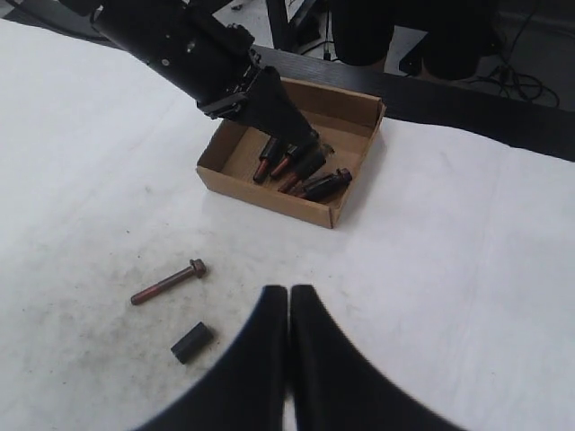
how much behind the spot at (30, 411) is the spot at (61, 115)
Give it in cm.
20.8 centimeters

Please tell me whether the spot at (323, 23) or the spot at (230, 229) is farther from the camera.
the spot at (323, 23)

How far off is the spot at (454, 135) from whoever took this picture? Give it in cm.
48.3 centimeters

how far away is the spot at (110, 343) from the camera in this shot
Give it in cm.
40.2 centimeters

